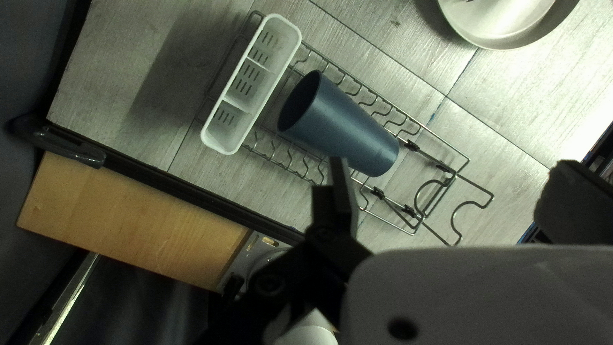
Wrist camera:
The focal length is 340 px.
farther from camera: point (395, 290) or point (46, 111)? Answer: point (46, 111)
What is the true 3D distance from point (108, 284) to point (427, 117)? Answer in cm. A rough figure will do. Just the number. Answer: 55
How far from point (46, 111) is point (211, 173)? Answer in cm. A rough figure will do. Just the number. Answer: 21
